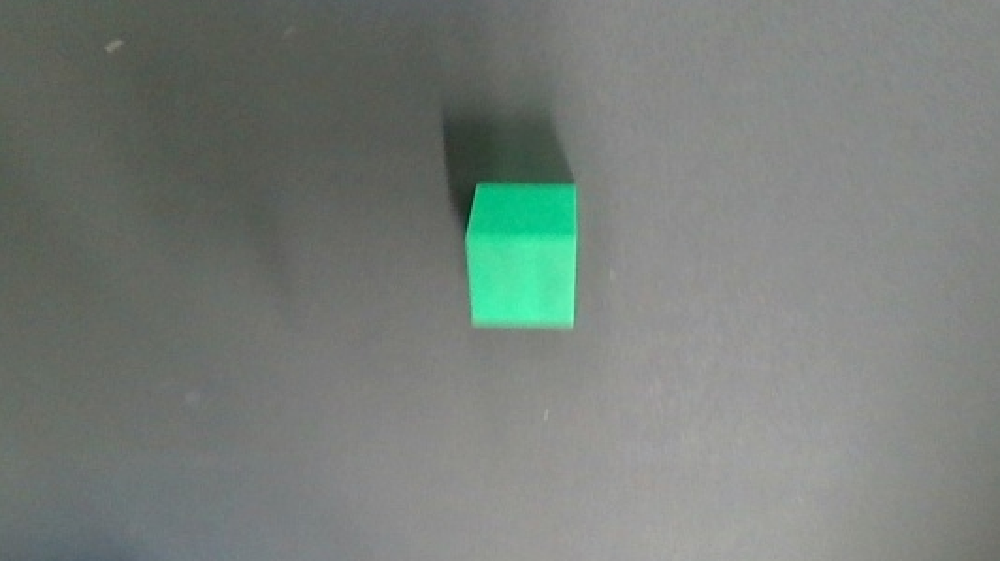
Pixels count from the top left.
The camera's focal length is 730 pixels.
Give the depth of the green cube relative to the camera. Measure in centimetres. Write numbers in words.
twenty-three centimetres
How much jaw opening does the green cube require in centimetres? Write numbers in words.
four centimetres
